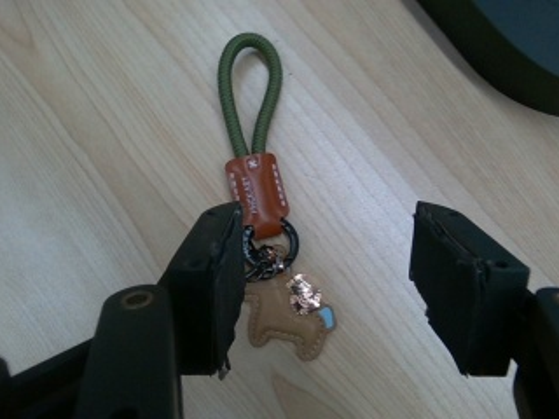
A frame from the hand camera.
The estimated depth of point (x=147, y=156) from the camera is 198 mm.
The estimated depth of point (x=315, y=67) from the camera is 200 mm.
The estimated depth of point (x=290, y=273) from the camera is 184 mm.
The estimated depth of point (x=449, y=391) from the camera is 176 mm.
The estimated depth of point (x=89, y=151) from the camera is 200 mm.
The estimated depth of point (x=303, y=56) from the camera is 201 mm.
